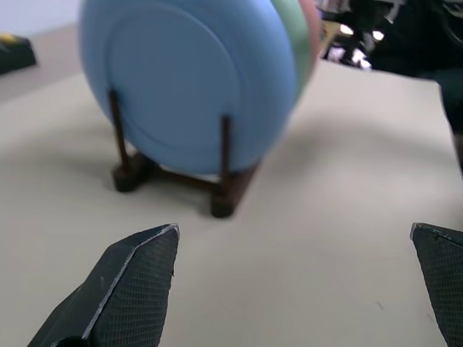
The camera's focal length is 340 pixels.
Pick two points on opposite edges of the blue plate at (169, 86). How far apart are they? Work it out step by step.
True span: about 17.4 cm
Edge pixels: (90, 86), (296, 86)
Span in pixels = 296 - 90 = 206 px
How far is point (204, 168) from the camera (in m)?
0.31
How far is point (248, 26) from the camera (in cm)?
22.5
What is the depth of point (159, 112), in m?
0.28
